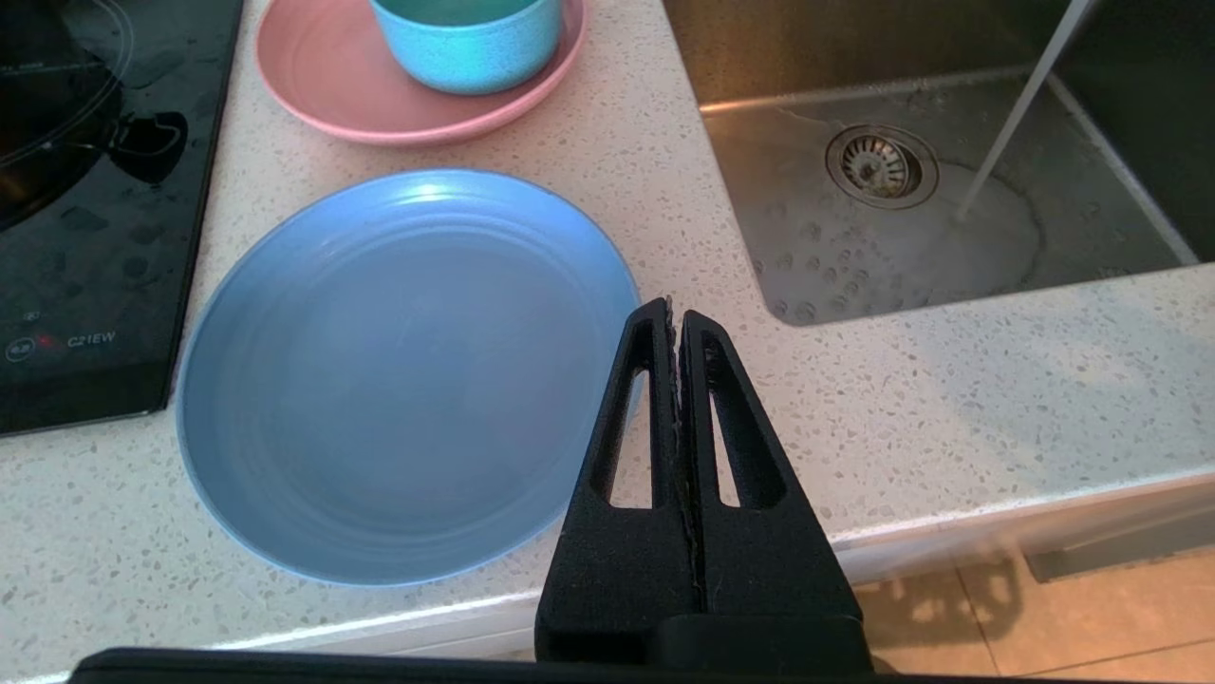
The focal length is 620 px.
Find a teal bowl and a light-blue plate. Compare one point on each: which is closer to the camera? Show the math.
Teal bowl: at (469, 44), depth ≈ 33.6 cm
Light-blue plate: at (399, 370), depth ≈ 29.5 cm
Depths: 29.5 < 33.6
Closer to the camera: light-blue plate
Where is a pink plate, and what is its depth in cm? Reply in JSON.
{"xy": [331, 75], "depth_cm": 38.7}
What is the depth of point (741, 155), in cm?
67.2
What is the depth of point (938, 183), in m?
0.652
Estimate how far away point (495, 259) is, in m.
0.317
